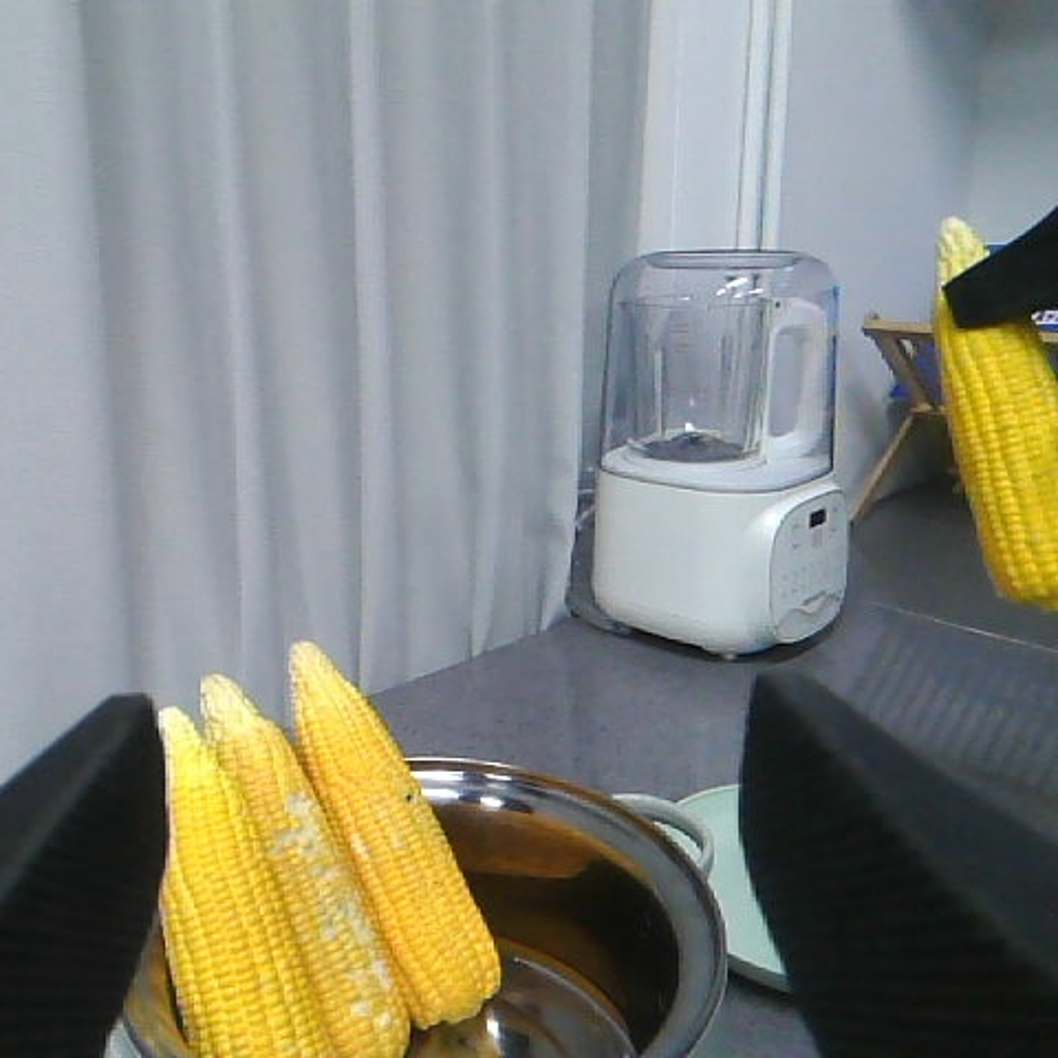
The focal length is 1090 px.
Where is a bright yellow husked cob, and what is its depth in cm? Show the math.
Location: (340, 946)
Edges: (279, 876), (343, 850)
Size in pixels = √((343 - 279)² + (876 - 850)²) = 69 px
Real size ≈ 3.0 cm
Distance from the camera = focal length × real size / size in pixels = 1090 × 3.0 / 69 = 47.4 cm
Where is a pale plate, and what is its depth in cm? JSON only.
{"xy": [752, 957], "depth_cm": 60.2}
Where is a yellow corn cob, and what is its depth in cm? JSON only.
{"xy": [1041, 527], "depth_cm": 50.4}
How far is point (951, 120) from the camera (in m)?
1.479
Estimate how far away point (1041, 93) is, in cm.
148.0
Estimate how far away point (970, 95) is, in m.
1.505
